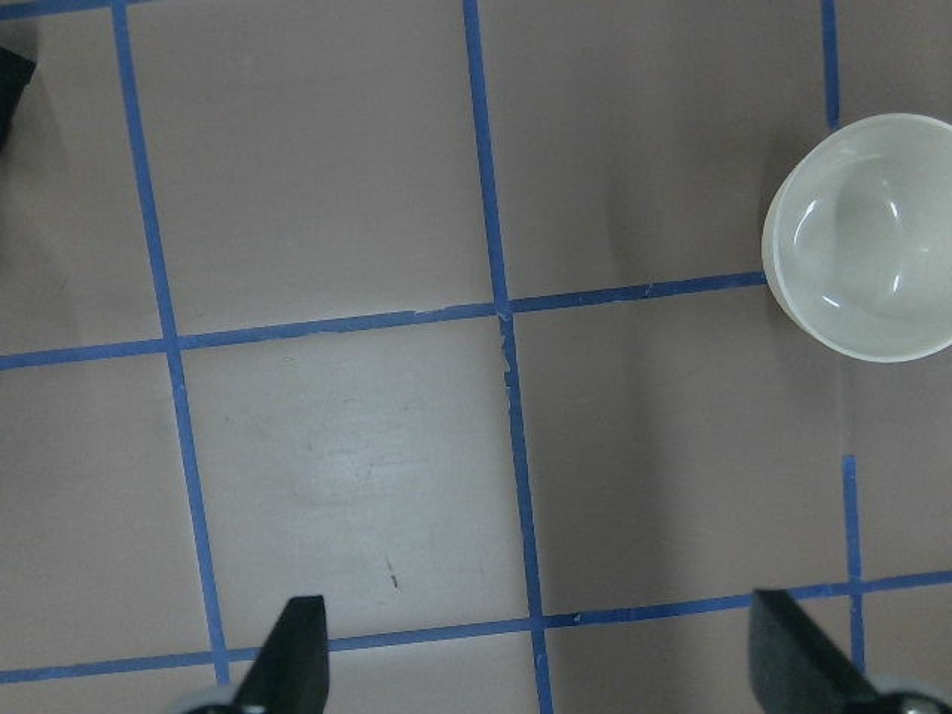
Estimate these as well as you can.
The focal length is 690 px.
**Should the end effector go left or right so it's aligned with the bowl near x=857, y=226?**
right

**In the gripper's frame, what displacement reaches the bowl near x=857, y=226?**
Right: 25.2 centimeters, up: 11.4 centimeters and forward: 34.5 centimeters

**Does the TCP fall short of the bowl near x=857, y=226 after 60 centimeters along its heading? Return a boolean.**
False

